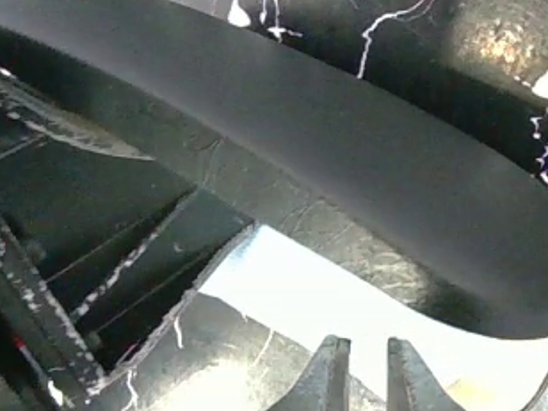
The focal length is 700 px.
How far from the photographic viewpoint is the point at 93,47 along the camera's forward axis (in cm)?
14.9

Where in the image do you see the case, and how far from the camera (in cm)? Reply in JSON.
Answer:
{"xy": [335, 152], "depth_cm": 12.3}

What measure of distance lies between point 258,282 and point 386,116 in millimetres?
102

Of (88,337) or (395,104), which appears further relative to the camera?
(88,337)

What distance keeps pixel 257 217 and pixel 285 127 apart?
0.056 ft

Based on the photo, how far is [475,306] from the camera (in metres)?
0.110

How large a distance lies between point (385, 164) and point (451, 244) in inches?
0.77

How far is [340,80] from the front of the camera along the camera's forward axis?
0.494 feet

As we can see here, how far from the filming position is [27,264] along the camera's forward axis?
0.471 feet

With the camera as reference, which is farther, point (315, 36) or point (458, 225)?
point (315, 36)

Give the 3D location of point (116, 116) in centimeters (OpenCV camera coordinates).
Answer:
(-3.0, -1.7, 14.1)

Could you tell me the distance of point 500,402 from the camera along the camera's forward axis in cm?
19.0

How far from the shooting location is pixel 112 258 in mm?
171

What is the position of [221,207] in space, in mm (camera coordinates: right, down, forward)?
(-13, 1, 188)

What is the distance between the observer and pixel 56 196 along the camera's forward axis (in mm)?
156

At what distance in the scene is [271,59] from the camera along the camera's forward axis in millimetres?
154

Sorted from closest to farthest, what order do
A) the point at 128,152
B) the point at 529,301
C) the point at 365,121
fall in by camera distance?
the point at 529,301
the point at 365,121
the point at 128,152
